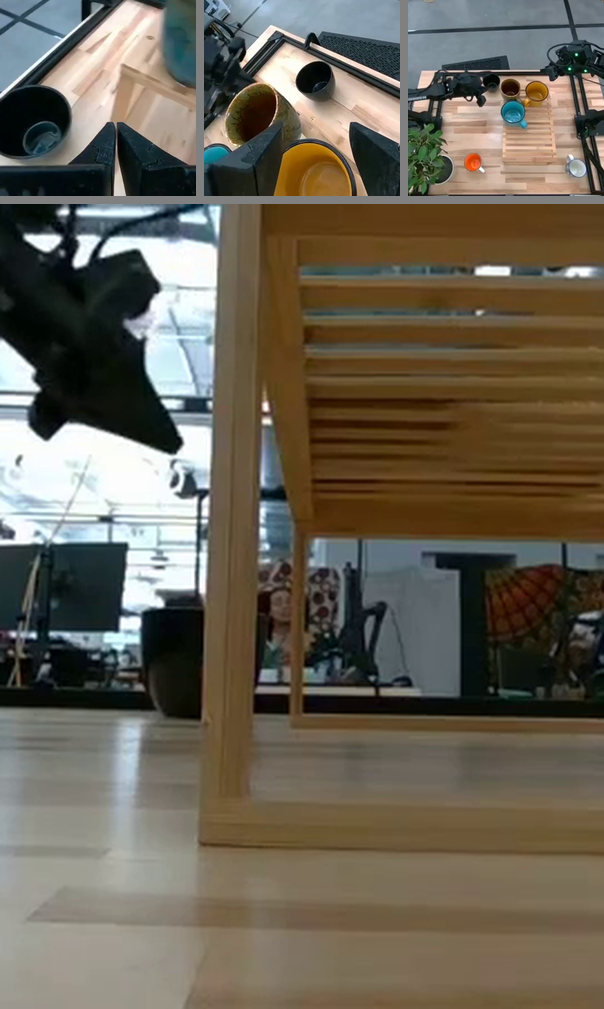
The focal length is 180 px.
* **forward gap from the gripper tips along the tool axis to the brown mug near <258, 114>:** 184 millimeters
* **Cam view up-or-down from the gripper's centerline for the mustard-yellow mug near <314, 168>:** Down
* **the mustard-yellow mug near <314, 168> along-axis offset from the jaw tips:** 117 millimeters
* **the brown mug near <258, 114> lateral side relative to the gripper:** Left
